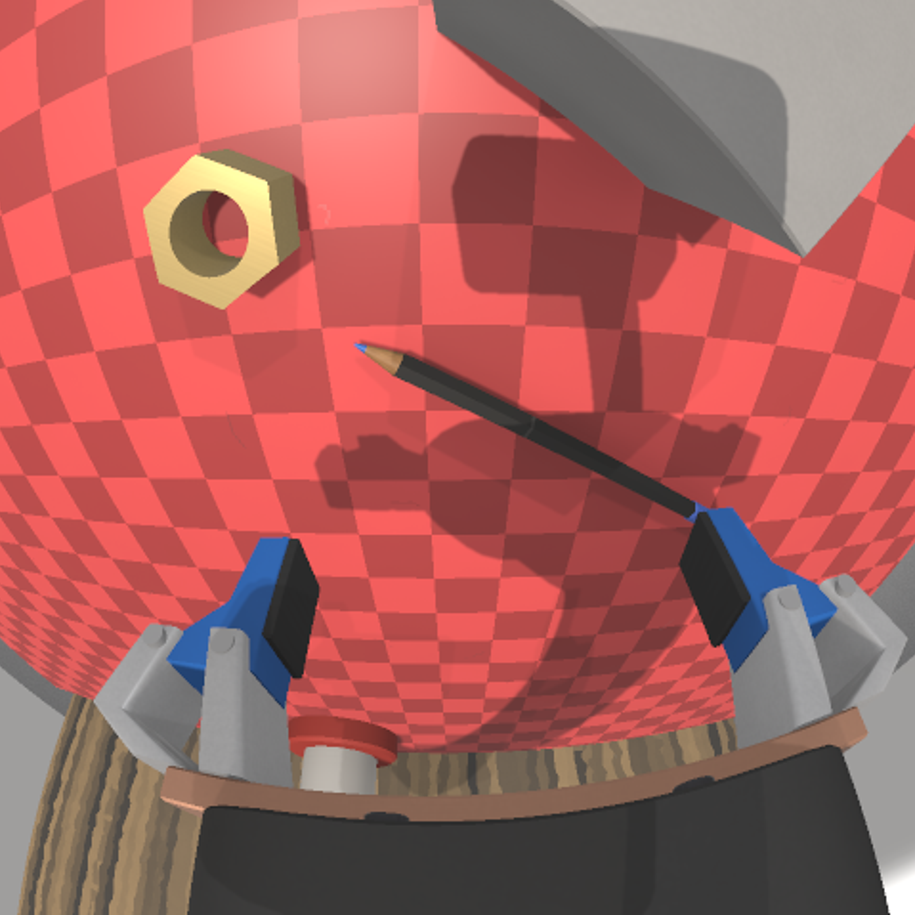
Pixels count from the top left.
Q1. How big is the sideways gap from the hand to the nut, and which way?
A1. Left: 2.9 in.

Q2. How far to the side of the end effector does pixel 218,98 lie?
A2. Left: 2.5 in.

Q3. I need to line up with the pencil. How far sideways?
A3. Right: 0.4 in.

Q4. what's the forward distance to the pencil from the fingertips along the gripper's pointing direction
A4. About 1.8 in.

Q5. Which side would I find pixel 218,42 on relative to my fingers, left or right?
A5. Left.

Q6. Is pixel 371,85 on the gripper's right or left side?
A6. Left.

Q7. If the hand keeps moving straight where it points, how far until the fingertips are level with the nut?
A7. About 1.7 in.

